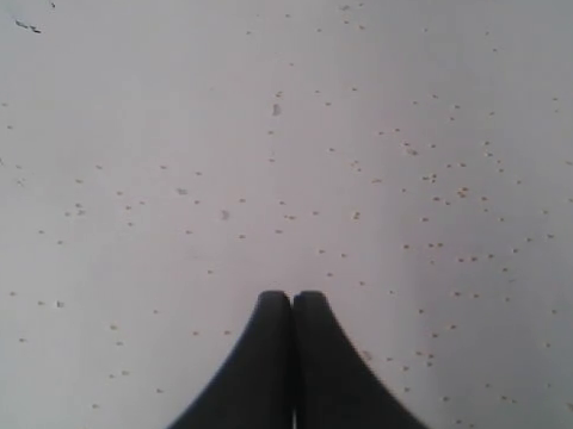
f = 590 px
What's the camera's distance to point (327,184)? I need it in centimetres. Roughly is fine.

I'd estimate 29 centimetres.

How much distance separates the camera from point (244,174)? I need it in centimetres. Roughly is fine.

Roughly 28 centimetres from the viewpoint.

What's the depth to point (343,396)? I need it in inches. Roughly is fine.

3 inches or so.

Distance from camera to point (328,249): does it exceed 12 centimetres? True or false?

True

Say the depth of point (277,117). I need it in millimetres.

Maybe 291 millimetres.

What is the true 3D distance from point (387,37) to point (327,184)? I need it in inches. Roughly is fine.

About 3 inches, straight-line.

